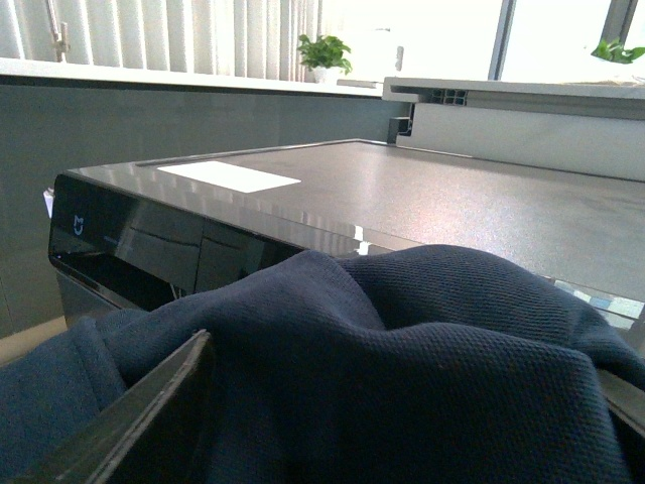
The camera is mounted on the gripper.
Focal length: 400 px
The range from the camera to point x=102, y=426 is 0.065m.
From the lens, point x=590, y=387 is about 0.064m away.
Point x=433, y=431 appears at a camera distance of 0.071m.
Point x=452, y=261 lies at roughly 0.101m from the camera.
